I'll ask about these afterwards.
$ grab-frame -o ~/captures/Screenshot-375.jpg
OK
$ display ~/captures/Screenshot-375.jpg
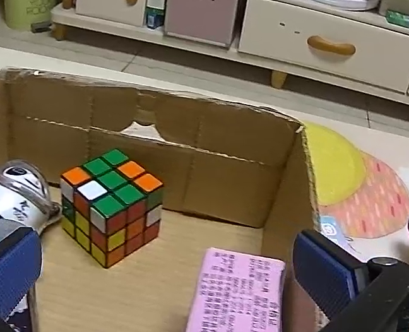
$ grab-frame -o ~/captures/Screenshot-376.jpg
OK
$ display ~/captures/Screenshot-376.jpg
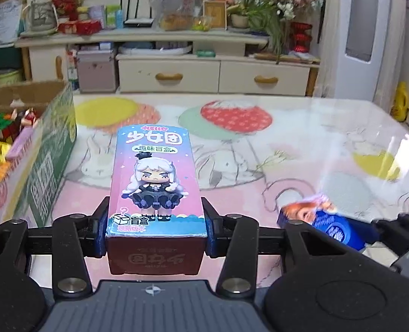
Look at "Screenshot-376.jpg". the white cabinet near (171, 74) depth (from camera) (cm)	125.2
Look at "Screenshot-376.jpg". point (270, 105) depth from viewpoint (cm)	54.2
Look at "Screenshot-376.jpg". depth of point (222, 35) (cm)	121.3
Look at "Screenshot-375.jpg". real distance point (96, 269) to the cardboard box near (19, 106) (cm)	11.8
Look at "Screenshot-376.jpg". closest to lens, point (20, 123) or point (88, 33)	point (20, 123)
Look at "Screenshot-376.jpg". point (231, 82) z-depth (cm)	131.0
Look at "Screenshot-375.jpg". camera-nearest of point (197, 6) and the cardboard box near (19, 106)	cardboard box near (19, 106)
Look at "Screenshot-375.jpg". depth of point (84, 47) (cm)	133.0
